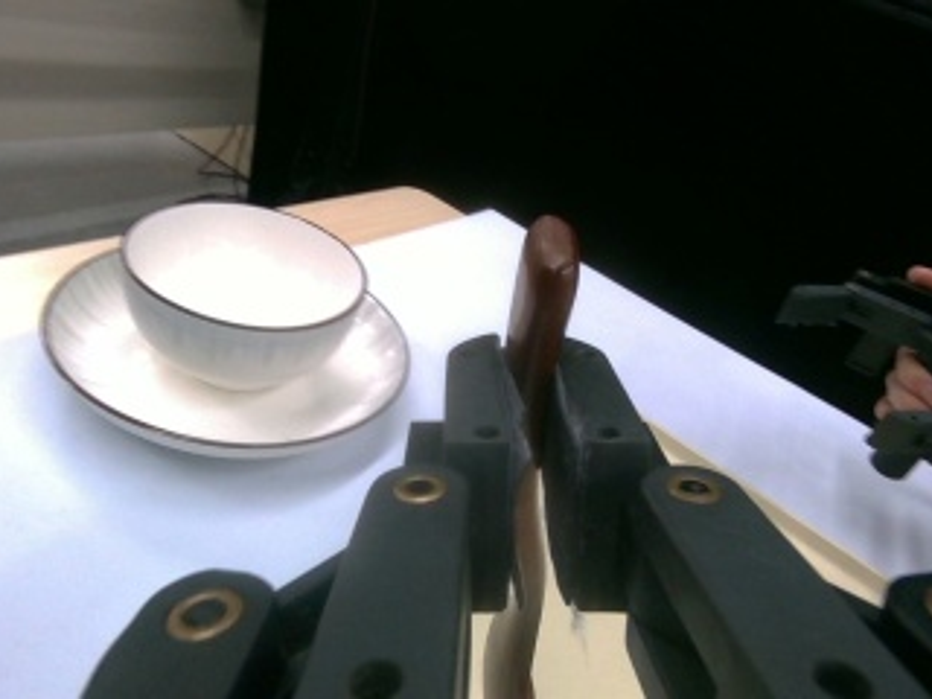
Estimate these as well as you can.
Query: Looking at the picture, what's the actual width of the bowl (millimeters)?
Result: about 110 millimetres
